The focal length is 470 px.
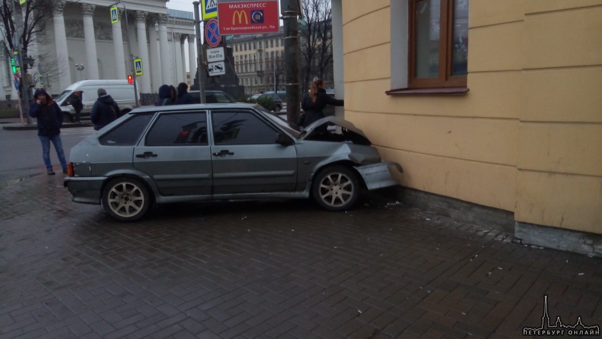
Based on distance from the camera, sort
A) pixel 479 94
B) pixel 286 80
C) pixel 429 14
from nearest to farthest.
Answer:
pixel 479 94
pixel 429 14
pixel 286 80

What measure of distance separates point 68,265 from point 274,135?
3.04m

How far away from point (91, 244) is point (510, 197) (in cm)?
486

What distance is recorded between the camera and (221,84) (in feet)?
102

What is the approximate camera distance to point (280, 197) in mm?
6598

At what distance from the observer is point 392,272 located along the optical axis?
174 inches

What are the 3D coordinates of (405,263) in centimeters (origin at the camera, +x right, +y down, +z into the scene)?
(103, 93, 462)

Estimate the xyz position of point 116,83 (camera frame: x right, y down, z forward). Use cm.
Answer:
(-1277, -594, 3253)

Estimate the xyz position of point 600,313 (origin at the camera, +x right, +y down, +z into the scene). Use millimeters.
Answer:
(2223, 1071, 3492)

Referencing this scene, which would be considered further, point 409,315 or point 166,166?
point 166,166

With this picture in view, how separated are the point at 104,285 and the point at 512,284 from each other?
12.0 feet

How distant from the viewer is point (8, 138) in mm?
20562

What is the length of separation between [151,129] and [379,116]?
11.2 ft

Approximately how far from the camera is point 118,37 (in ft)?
195

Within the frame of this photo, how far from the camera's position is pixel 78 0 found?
5509cm

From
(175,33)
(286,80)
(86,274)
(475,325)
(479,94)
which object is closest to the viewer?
(475,325)

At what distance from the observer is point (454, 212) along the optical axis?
19.8ft

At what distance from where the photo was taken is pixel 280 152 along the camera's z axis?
6492 mm

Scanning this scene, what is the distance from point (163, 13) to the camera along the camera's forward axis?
67.5 m

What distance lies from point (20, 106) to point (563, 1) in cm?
2842

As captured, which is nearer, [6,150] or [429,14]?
[429,14]

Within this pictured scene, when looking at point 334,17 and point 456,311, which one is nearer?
point 456,311

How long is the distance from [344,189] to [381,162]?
680 millimetres
